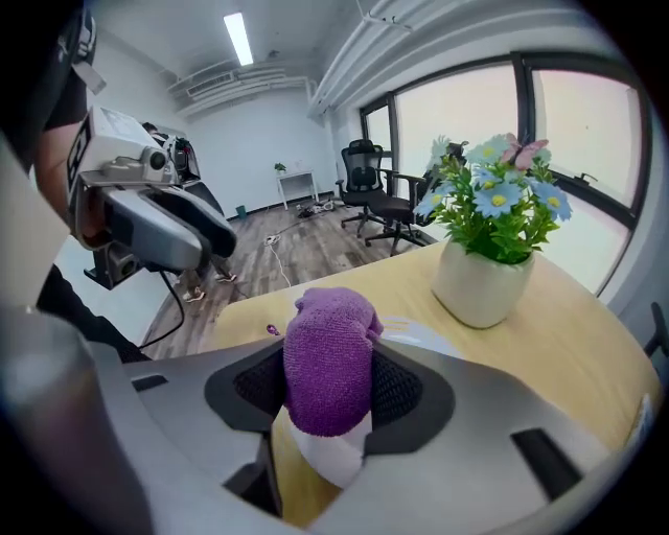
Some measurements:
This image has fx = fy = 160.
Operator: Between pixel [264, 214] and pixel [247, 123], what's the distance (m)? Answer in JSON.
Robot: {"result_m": 2.109}
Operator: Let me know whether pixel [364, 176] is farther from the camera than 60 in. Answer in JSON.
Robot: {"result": true}
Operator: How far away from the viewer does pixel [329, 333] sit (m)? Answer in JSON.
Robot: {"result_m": 0.073}
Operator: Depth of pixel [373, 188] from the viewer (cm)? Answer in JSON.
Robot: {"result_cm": 197.8}
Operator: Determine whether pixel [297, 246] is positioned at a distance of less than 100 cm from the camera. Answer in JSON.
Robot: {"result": false}
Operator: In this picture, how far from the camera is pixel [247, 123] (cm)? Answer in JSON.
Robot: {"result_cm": 252.9}
